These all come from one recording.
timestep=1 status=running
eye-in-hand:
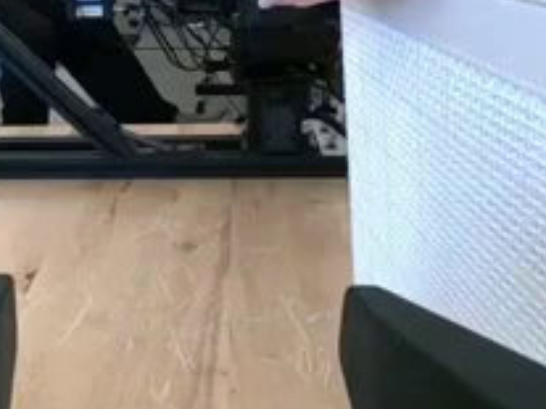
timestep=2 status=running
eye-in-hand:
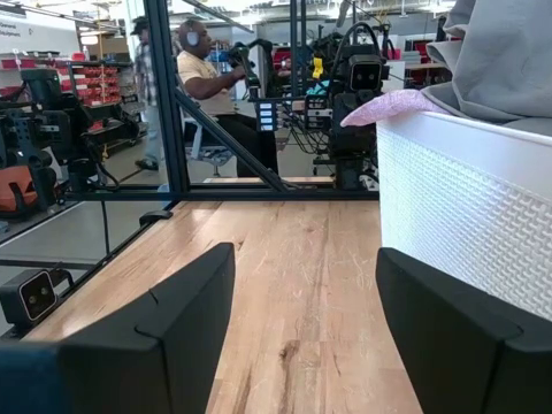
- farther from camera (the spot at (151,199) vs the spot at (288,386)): the spot at (151,199)
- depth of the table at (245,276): 20 inches
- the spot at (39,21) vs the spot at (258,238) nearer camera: the spot at (258,238)
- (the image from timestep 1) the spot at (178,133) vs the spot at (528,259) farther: the spot at (178,133)
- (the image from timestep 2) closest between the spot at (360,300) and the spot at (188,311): the spot at (188,311)
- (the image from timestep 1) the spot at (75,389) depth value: 18 inches
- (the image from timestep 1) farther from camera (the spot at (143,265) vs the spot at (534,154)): the spot at (143,265)
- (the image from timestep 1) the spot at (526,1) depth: 9 inches
